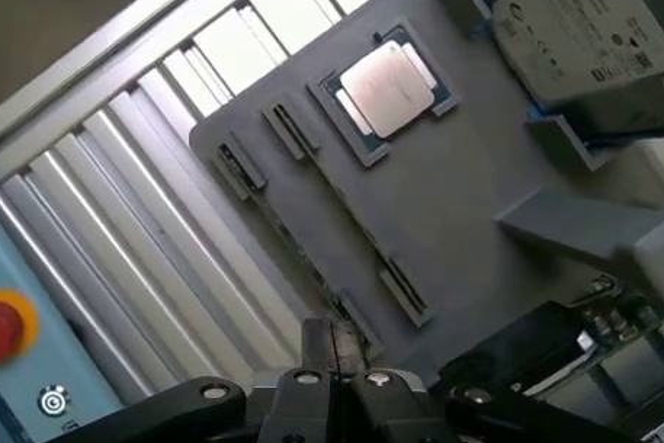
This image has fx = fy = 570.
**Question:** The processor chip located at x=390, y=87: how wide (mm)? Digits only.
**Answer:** 49

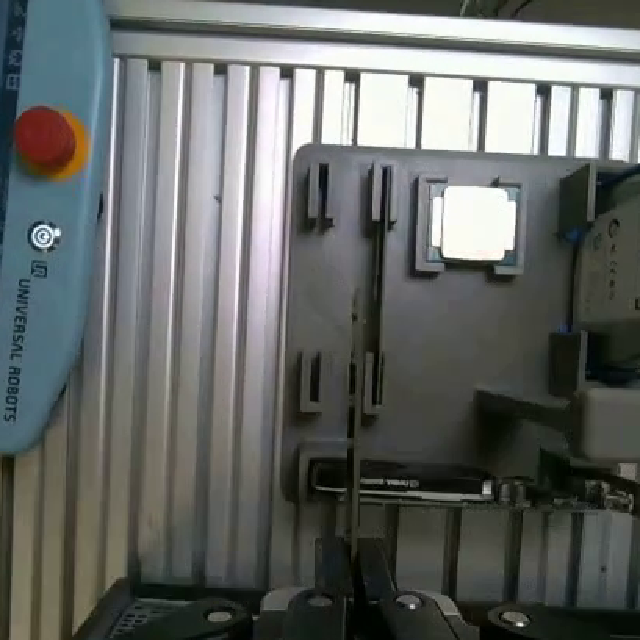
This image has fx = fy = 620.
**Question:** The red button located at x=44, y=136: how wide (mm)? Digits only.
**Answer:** 29

